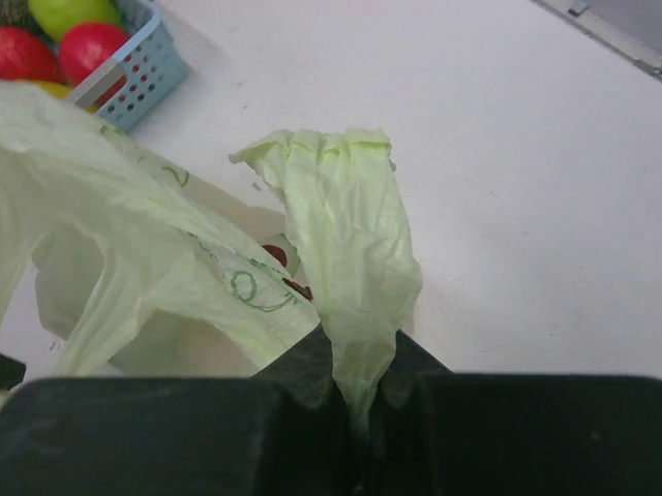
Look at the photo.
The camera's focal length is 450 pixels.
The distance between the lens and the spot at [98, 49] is 17 in.
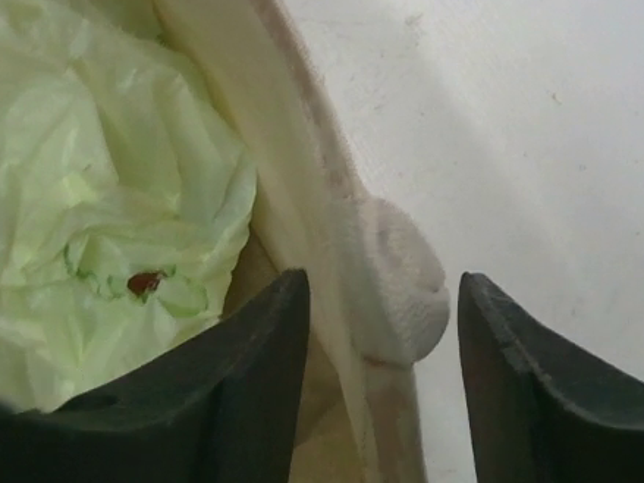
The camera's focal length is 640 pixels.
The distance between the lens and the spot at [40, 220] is 10 in.
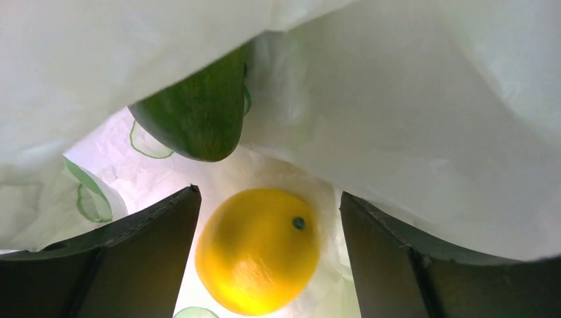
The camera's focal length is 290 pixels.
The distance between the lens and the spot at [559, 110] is 3 in.
